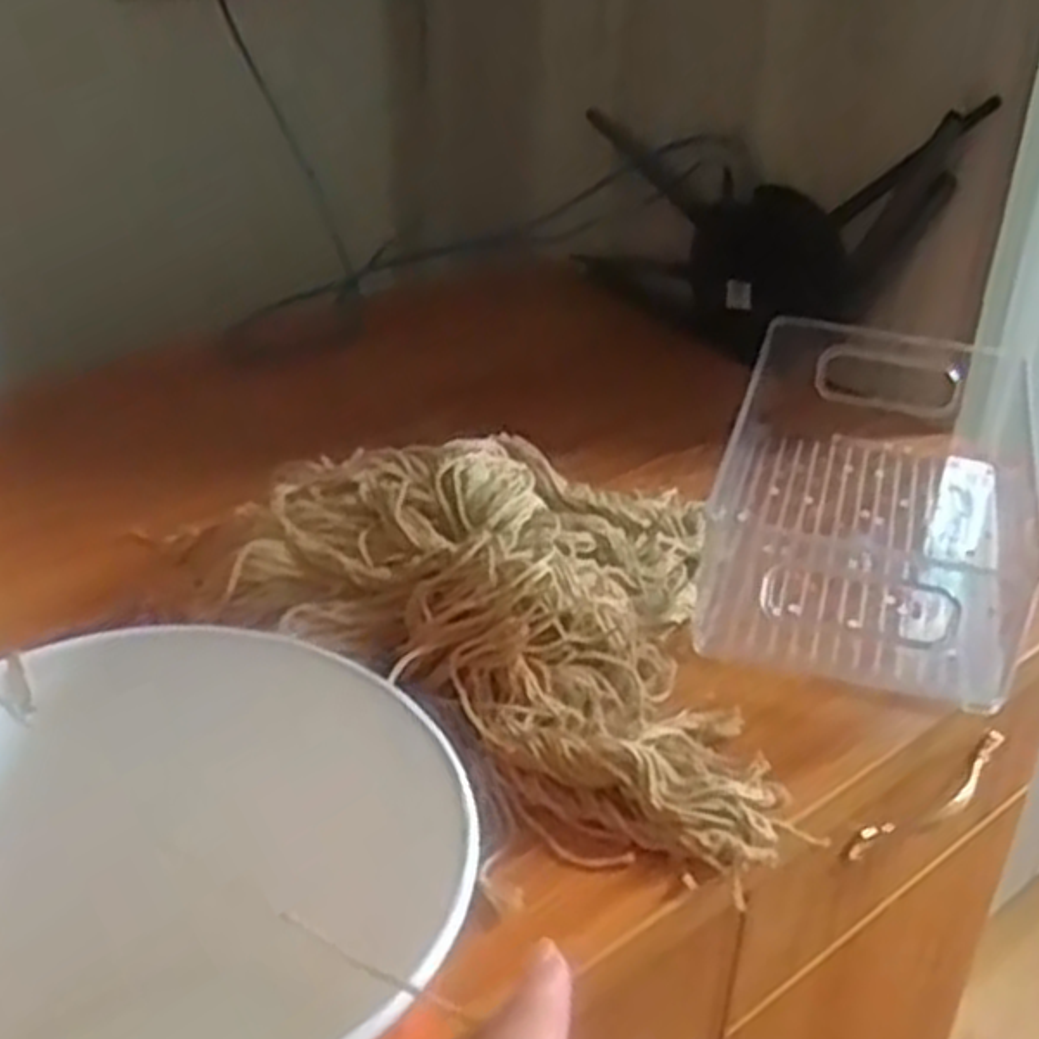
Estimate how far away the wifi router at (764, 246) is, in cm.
87.1
